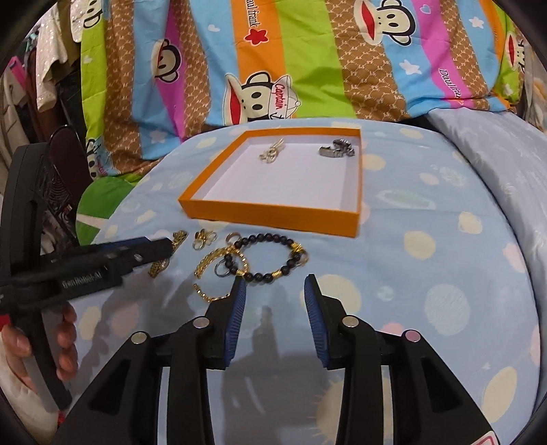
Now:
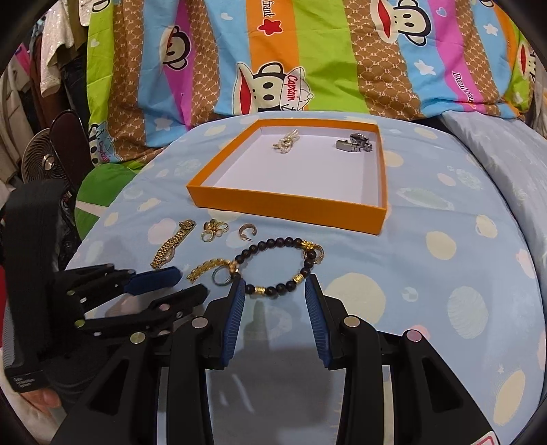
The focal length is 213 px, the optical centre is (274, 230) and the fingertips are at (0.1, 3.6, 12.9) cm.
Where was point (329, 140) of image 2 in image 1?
[313, 148]
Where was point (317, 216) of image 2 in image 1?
[297, 223]
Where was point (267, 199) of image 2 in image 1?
[251, 209]
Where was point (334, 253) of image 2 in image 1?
[314, 256]
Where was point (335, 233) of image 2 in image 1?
[314, 238]
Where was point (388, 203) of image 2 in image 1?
[366, 206]
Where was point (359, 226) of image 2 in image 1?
[336, 230]
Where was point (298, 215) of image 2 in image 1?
[280, 222]
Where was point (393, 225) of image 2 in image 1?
[371, 227]
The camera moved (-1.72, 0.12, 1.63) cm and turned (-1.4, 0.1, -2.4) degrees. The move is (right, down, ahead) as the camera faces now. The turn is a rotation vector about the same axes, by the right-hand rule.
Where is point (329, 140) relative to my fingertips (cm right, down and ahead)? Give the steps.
Same point in image 1: (313, 148)
Lens distortion: too large to triangulate
Estimated depth ≈ 30.8 cm
Right of the camera ≈ 8.7 cm
Down from the camera ≈ -14.2 cm
From the fingertips = (right, down, depth) - fingertips = (8.7, -14.2, 30.8) - (0.1, 3.6, 12.9) = (8.6, -17.8, 17.9) cm
Would closing now pinch that exact spot? no
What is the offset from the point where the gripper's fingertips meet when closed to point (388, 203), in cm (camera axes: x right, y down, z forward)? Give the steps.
Same point in image 1: (366, 206)
Lens distortion: too large to triangulate
Estimated depth ≈ 20.0 cm
Right of the camera ≈ 12.0 cm
Down from the camera ≈ -2.9 cm
From the fingertips = (right, down, depth) - fingertips = (12.0, -2.9, 20.0) - (0.1, 3.6, 12.9) = (11.9, -6.5, 7.1) cm
Would closing now pinch that exact spot? no
